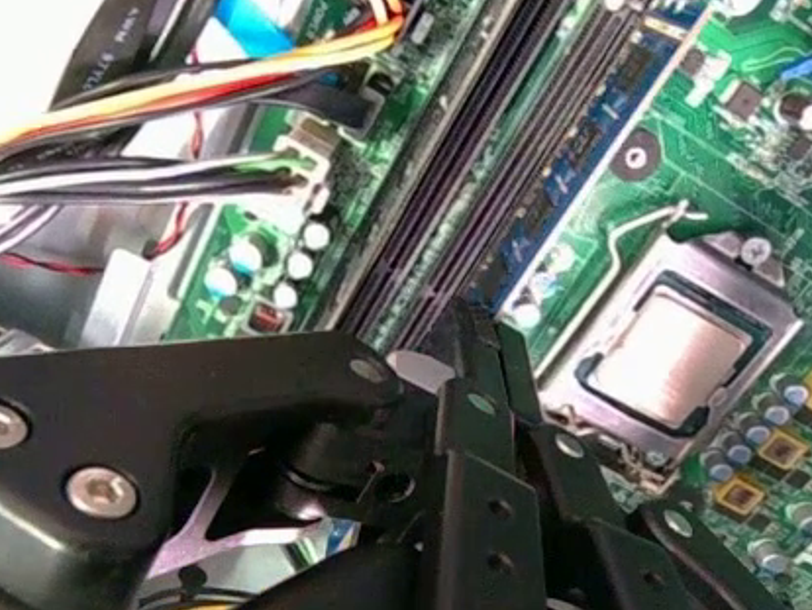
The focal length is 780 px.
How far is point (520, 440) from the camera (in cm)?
13.5
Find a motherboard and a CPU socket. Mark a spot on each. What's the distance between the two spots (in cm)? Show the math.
Motherboard: at (734, 169), depth ≈ 18.2 cm
CPU socket: at (689, 326), depth ≈ 19.6 cm
Gap across the image ≈ 3.6 cm
Depth gap = 19.6 − 18.2 = 1.4 cm
Straight-line distance = √(gap across the image² + depth gap²) = √(3.6² + 1.4²) = 3.9 cm
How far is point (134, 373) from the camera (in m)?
0.09
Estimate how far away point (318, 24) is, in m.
0.17
